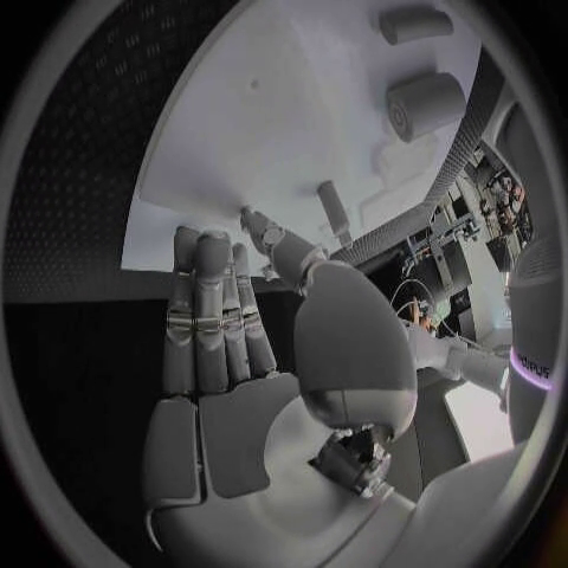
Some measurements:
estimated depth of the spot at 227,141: 3.2 inches
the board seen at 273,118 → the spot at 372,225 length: 11.7 inches
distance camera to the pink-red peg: can't see any pink-red peg
